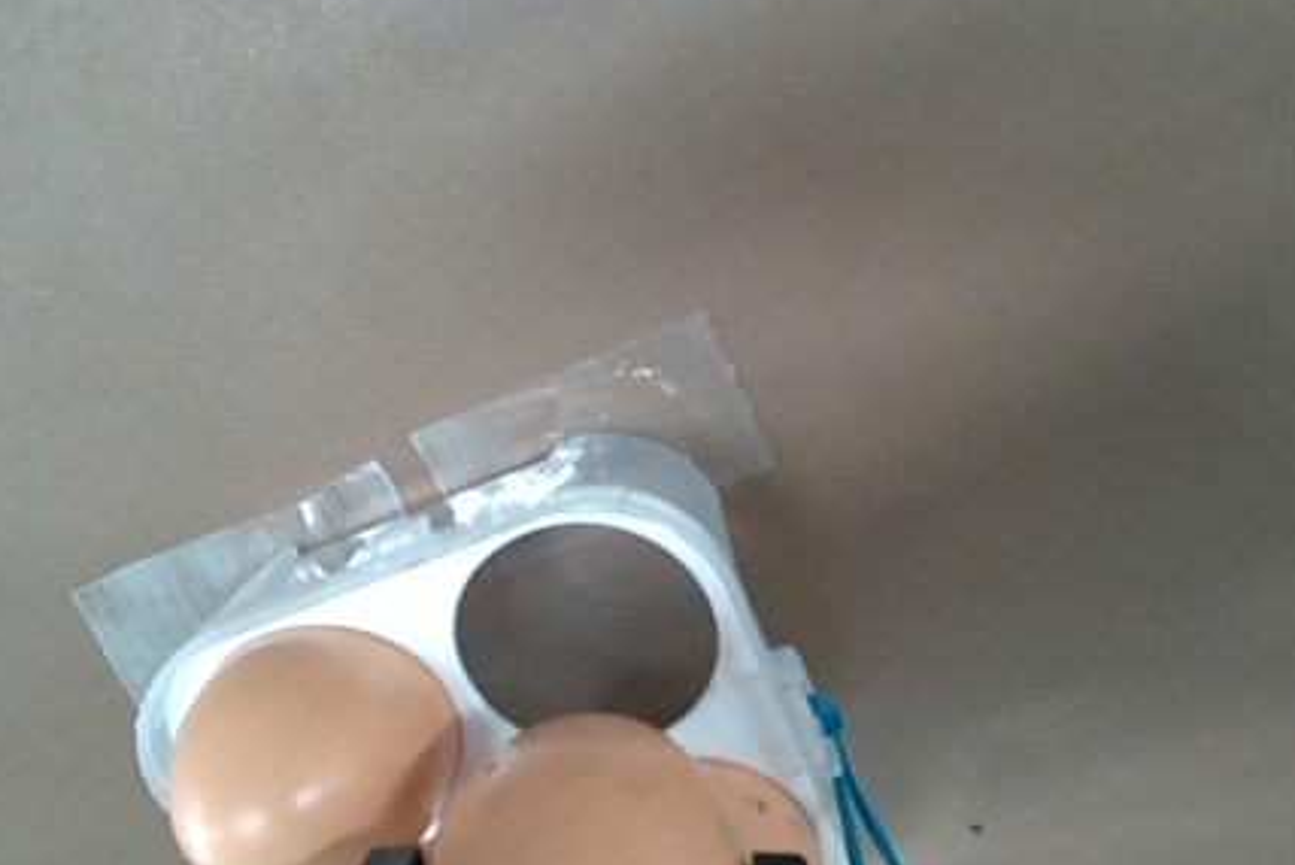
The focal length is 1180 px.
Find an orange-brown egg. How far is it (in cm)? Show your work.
Pixel: (313, 757)
Endpoints: (171, 766), (456, 766)
Size in pixels = 456 − 171 = 285 px
Physical size ≈ 4.1 cm
Distance = focal length × physical size ÷ size in pixels = 1180 × 4.1 ÷ 285 = 17.0 cm
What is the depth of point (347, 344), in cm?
20.0
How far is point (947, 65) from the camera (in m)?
0.183
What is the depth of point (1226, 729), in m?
0.224
